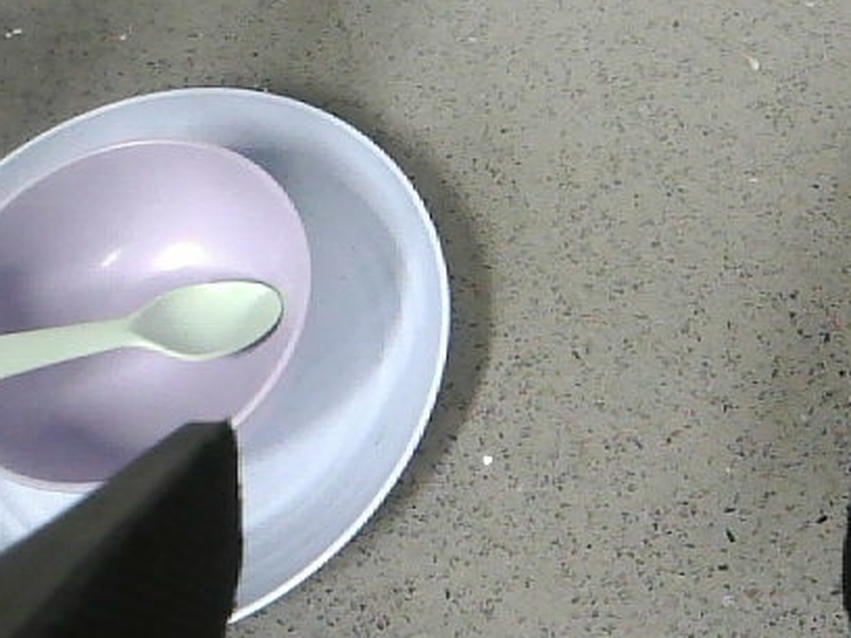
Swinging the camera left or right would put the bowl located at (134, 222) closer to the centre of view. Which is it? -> Left
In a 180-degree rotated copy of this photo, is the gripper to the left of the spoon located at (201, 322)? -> Yes
